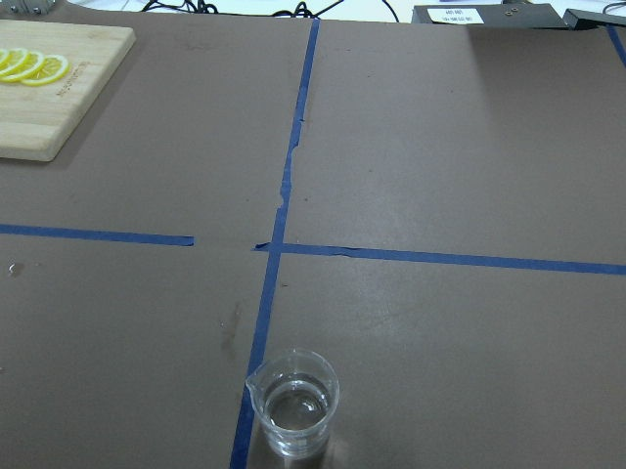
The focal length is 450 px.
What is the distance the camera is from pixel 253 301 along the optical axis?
357 millimetres

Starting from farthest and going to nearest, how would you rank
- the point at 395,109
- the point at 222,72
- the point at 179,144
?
the point at 222,72 → the point at 395,109 → the point at 179,144

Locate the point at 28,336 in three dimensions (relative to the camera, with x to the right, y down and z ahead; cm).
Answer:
(-21.3, 7.8, 33.7)

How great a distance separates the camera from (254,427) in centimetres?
29.8

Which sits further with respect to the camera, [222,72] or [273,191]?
[222,72]

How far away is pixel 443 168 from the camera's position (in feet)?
1.481

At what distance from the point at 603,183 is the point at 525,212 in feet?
0.312

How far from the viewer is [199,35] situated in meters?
0.604

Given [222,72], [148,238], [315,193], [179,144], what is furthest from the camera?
[222,72]

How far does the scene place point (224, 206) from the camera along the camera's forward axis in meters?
0.418

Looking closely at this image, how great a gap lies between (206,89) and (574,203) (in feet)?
1.345

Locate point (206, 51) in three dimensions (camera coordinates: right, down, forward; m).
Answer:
(-0.138, -0.234, 0.581)

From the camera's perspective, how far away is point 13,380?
1.037 ft

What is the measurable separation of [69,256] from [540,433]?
38.3 cm

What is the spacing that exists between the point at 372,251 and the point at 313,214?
0.214 ft

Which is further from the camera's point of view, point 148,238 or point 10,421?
point 148,238

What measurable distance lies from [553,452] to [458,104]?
367mm

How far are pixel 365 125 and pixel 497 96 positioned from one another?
16.6 cm

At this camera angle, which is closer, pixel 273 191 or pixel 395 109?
pixel 273 191

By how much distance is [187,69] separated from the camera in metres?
0.556

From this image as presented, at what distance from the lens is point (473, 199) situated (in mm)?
426

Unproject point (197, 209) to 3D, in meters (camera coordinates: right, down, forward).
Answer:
(-0.108, -0.022, 0.416)

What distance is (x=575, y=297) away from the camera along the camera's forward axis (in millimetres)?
361
